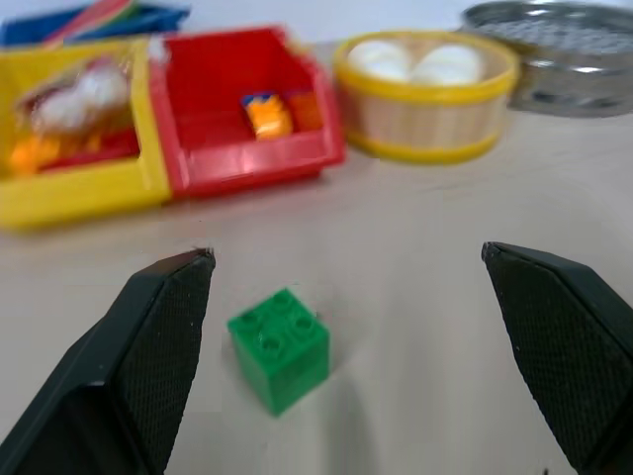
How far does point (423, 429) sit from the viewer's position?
0.16 m

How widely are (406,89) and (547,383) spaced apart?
25.5 centimetres

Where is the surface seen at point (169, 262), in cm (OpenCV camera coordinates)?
(-3.2, 0.6, 8.6)

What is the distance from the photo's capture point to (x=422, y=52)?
0.38m

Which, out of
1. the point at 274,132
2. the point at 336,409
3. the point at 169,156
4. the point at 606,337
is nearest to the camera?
the point at 606,337

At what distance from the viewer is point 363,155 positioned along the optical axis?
1.143 ft

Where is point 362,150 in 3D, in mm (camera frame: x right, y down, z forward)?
(40, -77, 345)

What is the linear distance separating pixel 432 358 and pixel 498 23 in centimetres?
47.9

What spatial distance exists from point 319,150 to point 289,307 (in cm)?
14.3

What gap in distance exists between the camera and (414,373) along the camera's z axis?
186mm

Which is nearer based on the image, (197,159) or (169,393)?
(169,393)

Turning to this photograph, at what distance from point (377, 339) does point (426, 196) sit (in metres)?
0.15

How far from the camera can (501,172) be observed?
0.34m

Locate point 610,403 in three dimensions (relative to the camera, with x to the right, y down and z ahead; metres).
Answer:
(0.046, 0.026, 0.060)

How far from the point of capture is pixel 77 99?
0.29m

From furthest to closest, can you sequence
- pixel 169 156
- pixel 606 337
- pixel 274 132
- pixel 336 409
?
pixel 274 132 > pixel 169 156 > pixel 336 409 > pixel 606 337

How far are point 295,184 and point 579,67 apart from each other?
29.0 cm

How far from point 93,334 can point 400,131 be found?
0.29m

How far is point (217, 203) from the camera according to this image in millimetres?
306

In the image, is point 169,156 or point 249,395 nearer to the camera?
point 249,395

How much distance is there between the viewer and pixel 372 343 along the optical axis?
0.654ft

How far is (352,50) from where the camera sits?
352 millimetres

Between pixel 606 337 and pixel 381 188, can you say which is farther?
pixel 381 188
